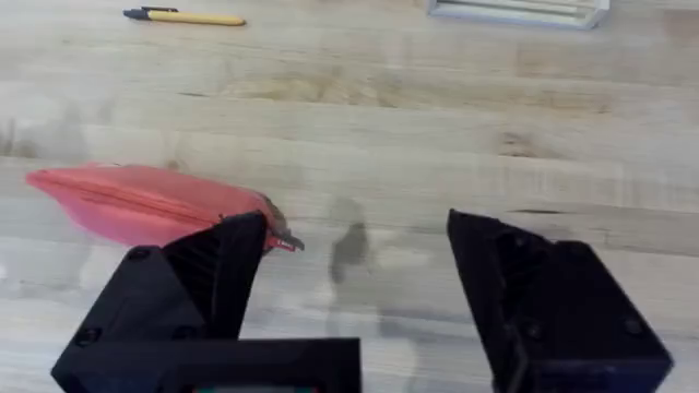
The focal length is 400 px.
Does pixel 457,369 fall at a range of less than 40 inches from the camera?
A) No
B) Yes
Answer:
B
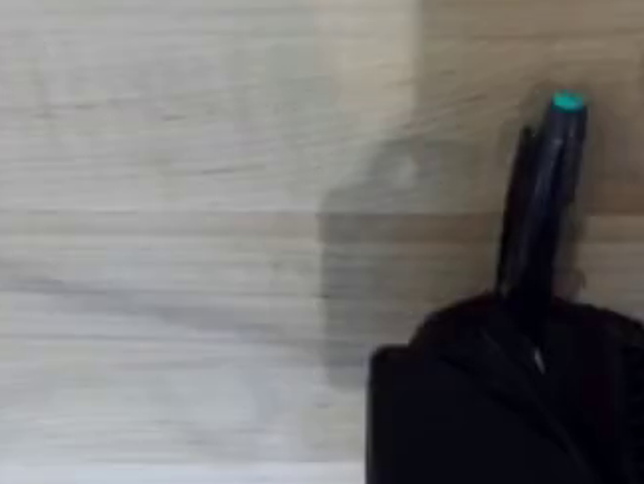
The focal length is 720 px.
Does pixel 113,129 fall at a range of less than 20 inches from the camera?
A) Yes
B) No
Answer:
A
